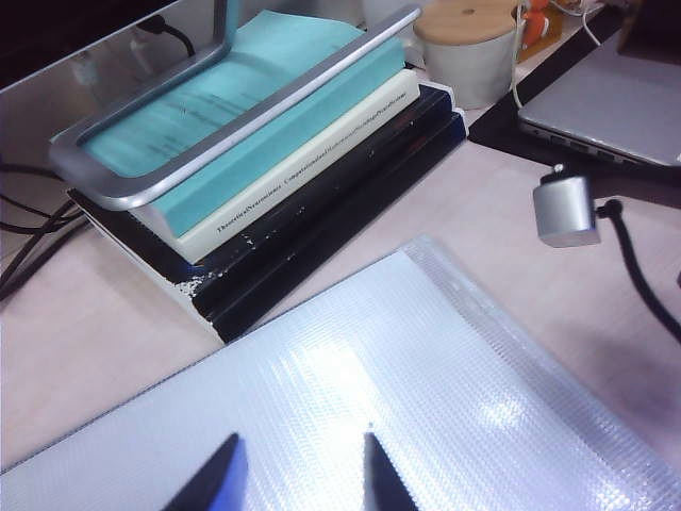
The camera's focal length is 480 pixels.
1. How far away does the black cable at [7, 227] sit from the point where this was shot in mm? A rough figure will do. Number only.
434
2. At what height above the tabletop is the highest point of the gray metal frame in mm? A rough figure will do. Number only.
103
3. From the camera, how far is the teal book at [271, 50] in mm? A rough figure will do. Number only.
438
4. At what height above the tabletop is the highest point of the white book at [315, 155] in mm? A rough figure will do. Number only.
69
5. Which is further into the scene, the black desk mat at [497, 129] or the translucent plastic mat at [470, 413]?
black desk mat
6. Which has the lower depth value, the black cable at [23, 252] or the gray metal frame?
gray metal frame
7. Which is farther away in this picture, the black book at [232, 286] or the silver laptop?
silver laptop
